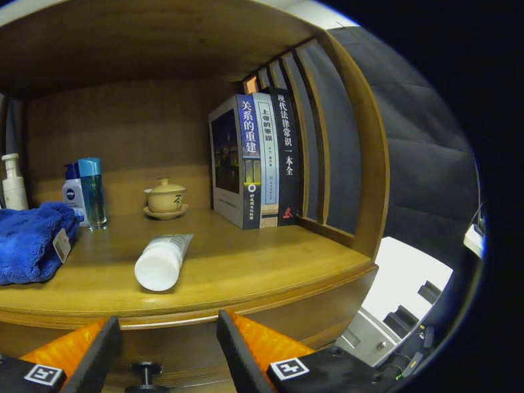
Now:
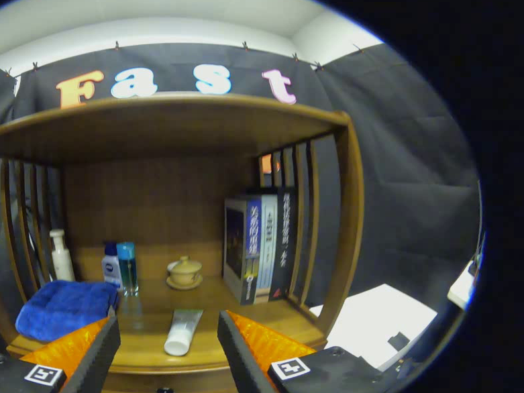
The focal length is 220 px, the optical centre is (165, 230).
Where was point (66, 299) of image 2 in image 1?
[6, 224]
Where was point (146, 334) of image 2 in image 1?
[111, 264]
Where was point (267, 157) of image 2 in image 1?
[251, 80]
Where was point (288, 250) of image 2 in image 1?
[293, 155]
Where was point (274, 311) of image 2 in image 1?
[289, 234]
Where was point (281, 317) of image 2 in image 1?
[300, 240]
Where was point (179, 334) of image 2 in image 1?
[159, 247]
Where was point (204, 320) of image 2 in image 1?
[197, 243]
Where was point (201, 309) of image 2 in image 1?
[190, 233]
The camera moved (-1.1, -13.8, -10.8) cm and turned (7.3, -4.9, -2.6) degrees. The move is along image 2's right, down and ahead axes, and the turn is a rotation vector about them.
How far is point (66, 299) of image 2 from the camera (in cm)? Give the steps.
Match in image 1: (6, 224)
Lens distortion: too large to triangulate
Depth by eye ≈ 38.3 cm
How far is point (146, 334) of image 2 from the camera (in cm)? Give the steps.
Match in image 1: (111, 264)
Lens distortion: too large to triangulate
Depth by eye ≈ 35.3 cm
